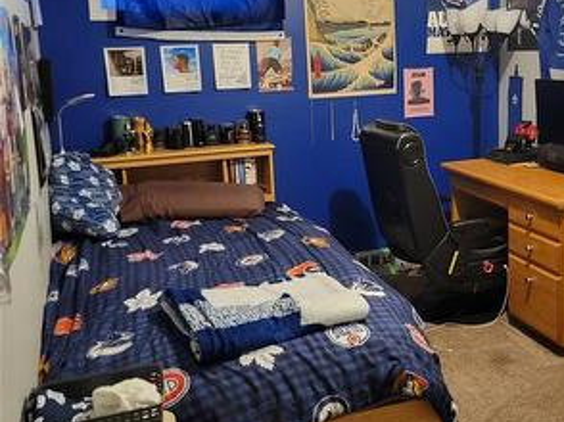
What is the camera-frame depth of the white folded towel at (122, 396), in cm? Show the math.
Opposite edges: (91, 404), (160, 392)
True size across the line of sight ≈ 15.7 cm
Size in the image = √((160 - 91)² + (404 - 392)²) = 70 px
Focal length ≈ 660 px
Distance from the camera = focal length · true size / size in the image = 660 · 15.7 / 70 = 148.0 cm
